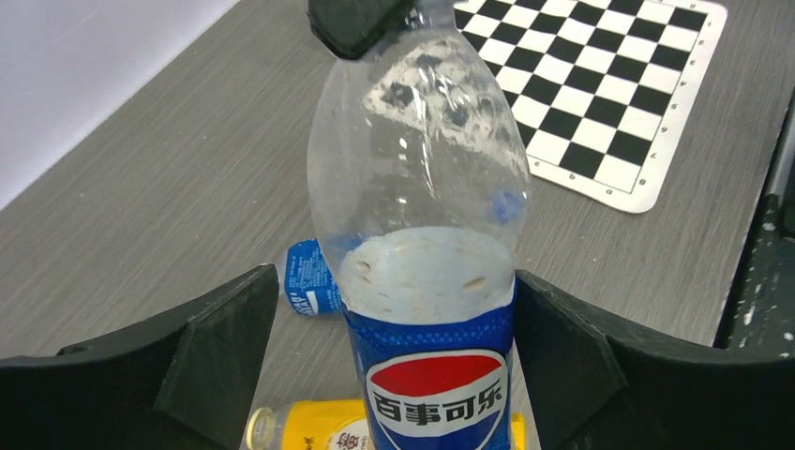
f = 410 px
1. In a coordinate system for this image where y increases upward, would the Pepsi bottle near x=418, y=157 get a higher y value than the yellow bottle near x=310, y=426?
Yes.
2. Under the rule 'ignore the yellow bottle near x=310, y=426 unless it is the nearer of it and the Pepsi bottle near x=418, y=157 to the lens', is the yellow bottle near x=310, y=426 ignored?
Yes.
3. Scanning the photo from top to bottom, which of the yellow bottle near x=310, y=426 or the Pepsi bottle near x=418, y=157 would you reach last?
The yellow bottle.
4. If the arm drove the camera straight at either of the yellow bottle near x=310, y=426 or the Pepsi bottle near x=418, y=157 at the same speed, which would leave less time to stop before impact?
The Pepsi bottle.
